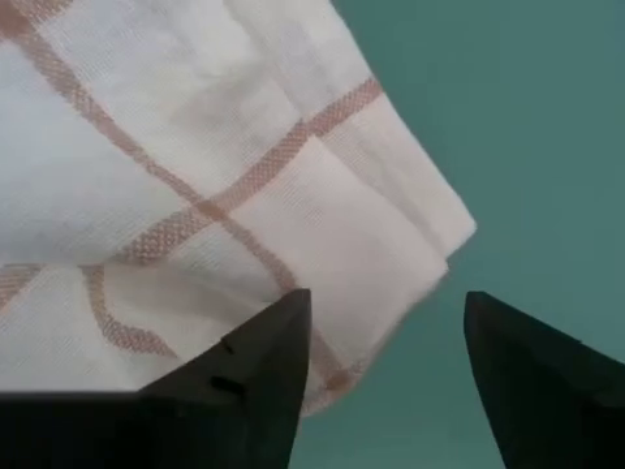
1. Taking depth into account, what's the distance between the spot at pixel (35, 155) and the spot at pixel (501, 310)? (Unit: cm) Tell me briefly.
Close to 11.5 centimeters.
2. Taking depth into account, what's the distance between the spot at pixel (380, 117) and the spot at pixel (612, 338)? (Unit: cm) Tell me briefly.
Close to 16.7 centimeters.
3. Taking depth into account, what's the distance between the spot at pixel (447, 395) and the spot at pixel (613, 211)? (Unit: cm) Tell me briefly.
Close to 11.8 centimeters.
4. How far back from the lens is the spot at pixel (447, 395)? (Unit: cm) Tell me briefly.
Close to 17.2 centimeters.
